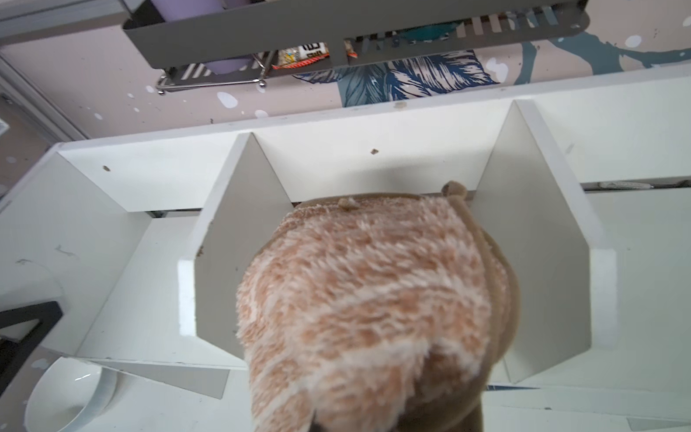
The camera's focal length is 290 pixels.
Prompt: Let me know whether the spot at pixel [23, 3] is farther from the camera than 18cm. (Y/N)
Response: Y.

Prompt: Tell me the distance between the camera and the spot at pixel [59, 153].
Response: 26.0cm.

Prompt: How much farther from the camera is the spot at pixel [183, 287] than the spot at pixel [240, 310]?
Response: 4.6cm.

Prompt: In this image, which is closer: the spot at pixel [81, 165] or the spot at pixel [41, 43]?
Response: The spot at pixel [81, 165].

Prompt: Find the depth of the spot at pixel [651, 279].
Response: 21.6cm.

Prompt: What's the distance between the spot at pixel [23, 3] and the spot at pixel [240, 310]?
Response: 64.9cm.

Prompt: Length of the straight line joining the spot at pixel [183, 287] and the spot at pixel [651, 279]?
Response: 31.8cm.

